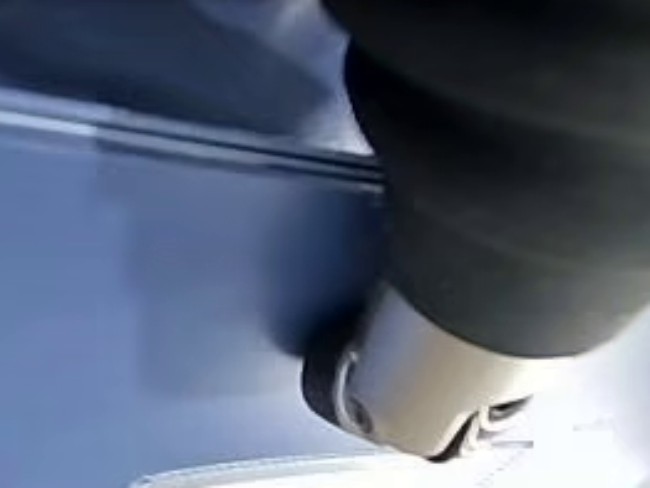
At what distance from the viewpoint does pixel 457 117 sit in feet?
0.244

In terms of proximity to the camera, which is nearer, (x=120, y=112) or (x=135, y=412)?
(x=120, y=112)

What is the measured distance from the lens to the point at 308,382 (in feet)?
0.396

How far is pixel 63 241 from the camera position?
0.083 metres

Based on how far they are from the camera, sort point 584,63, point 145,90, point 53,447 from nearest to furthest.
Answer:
point 584,63, point 145,90, point 53,447

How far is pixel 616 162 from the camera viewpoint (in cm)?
6.9

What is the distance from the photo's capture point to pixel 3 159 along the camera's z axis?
0.074 m

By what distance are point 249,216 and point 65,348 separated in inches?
1.18

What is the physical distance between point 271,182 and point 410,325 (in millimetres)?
24

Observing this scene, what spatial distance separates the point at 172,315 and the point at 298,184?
0.024m

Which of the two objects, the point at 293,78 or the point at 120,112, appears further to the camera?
the point at 293,78

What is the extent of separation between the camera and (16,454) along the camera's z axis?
0.109 meters

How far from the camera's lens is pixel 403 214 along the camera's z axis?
3.51 inches

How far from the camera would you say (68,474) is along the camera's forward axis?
0.119 meters

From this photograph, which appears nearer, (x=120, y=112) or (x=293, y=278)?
(x=120, y=112)

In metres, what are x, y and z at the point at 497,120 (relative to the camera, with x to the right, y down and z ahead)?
(0.014, -0.010, 0.071)

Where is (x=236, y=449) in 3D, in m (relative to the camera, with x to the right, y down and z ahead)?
(-0.015, 0.036, 0.132)

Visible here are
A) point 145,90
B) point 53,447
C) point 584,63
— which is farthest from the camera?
point 53,447

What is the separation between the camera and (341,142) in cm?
9.6

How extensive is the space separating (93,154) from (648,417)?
0.152m

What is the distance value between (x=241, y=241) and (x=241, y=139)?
0.013 metres

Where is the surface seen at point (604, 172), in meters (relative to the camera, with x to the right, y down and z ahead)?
(0.022, -0.006, 0.070)

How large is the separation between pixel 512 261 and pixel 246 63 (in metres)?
0.041
